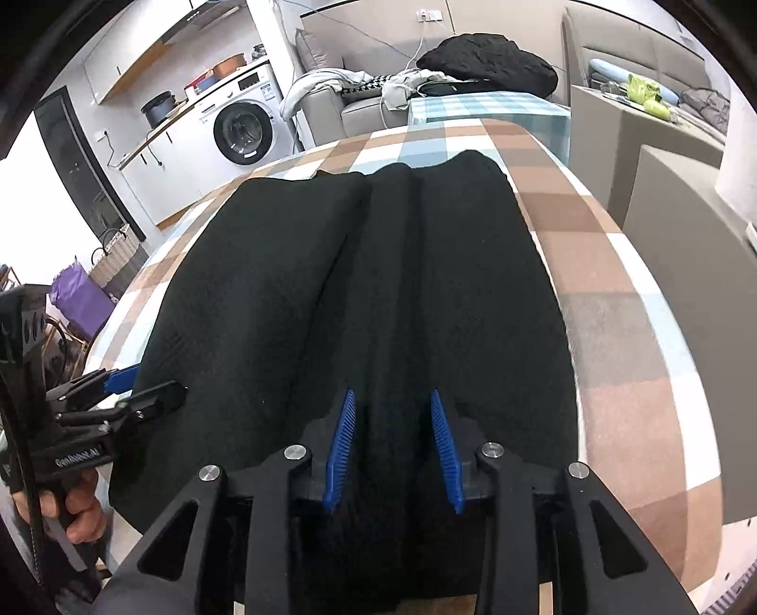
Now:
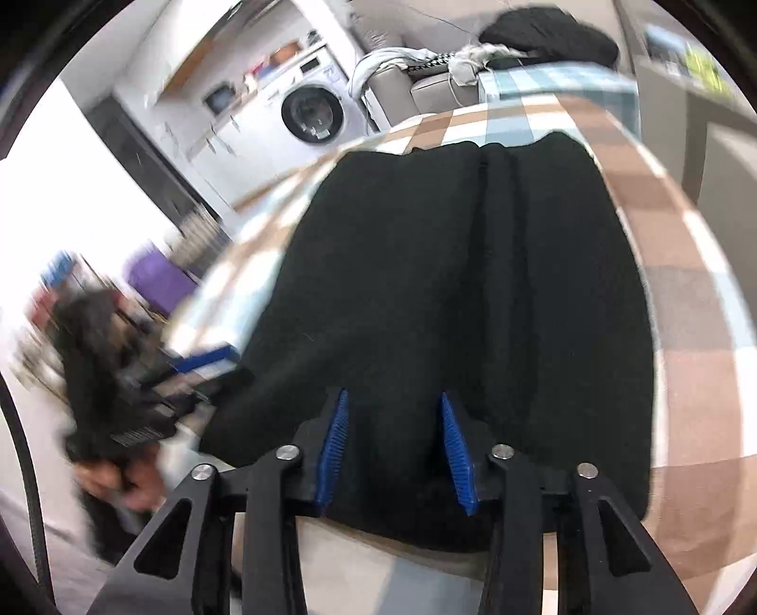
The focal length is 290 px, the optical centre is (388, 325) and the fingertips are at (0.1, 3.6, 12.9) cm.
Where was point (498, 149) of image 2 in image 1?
[402, 170]
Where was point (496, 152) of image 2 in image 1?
[399, 173]
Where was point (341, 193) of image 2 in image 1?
[239, 216]
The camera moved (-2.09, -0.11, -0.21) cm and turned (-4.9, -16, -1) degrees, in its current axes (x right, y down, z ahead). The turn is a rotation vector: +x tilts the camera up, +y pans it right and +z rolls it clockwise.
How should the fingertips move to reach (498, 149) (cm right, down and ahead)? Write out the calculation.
Match in image 1: (402, 170)
Lens distortion: too large to triangulate
Estimated depth ≈ 22.4 cm
Right of the camera ≈ 10.5 cm
Down from the camera ≈ -16.8 cm
From the fingertips = (right, down, depth) - fingertips = (10.5, -16.8, 22.4) - (0.1, 3.6, 12.9) = (10.4, -20.4, 9.5) cm
Between the fingers? no
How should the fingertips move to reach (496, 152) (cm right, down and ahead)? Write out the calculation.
Match in image 1: (399, 173)
Lens distortion: too large to triangulate
Estimated depth ≈ 22.0 cm
Right of the camera ≈ 10.0 cm
Down from the camera ≈ -16.1 cm
From the fingertips = (right, down, depth) - fingertips = (10.0, -16.1, 22.0) - (0.1, 3.6, 12.9) = (9.9, -19.7, 9.1) cm
Between the fingers? no
